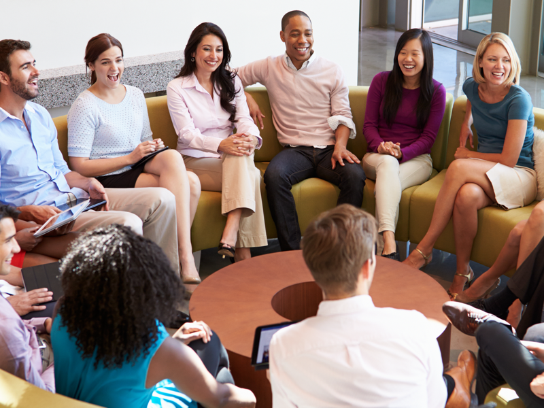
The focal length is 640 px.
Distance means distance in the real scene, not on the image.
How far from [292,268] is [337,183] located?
1.00 metres

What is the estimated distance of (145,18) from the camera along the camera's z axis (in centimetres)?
513

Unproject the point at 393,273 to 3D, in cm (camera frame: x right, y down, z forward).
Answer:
(51, 29, 267)

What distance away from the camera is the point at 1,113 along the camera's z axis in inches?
118

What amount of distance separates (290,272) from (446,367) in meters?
0.74

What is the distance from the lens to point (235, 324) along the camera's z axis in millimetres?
2333

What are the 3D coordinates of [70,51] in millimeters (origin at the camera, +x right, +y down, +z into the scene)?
(-1469, -1117, 4814)

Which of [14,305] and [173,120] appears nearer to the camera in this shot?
[14,305]

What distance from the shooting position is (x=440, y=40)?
9121 millimetres

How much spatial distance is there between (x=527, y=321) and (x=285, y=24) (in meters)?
2.14

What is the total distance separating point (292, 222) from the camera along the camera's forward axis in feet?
11.6

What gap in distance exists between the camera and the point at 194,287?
3355 mm

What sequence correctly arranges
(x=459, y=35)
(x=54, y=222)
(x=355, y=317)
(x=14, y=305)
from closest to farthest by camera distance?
(x=355, y=317) < (x=14, y=305) < (x=54, y=222) < (x=459, y=35)

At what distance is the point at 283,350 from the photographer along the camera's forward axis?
1.42 m

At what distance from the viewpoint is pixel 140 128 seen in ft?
11.7

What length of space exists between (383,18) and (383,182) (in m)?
7.55

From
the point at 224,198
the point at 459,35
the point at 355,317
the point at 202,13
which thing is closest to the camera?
the point at 355,317

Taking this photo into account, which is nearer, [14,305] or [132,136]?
[14,305]

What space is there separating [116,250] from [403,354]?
0.72 meters

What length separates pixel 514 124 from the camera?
3190mm

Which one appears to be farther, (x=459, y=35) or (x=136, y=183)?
(x=459, y=35)

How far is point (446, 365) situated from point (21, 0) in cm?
379

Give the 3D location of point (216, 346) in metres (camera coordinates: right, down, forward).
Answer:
(-0.18, 0.45, 2.06)
